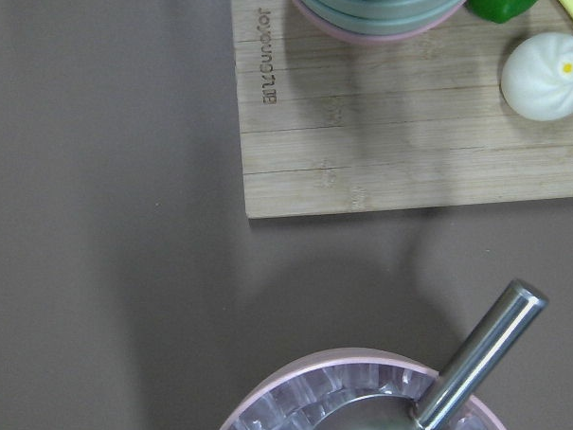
- Depth check: is pixel (170,31) in front of pixel (446,418) from the camera's point of view? Yes or no?
- no
- I want to know how far the wooden board at (395,145) is from the camera.
- around 32.6 centimetres
- How far off is pixel (475,188) from whoever took this picture?
- around 32.6 centimetres
- Depth of pixel (193,196) from the viewer?
- around 34.5 centimetres
- 70 centimetres — is pixel (349,128) closer than that to the camera? Yes or no?
- yes
- Could you estimate how far pixel (283,143) is from the camera?
- around 32.8 centimetres
- What's the distance to pixel (471,12) from the camera position?
- around 32.1 centimetres
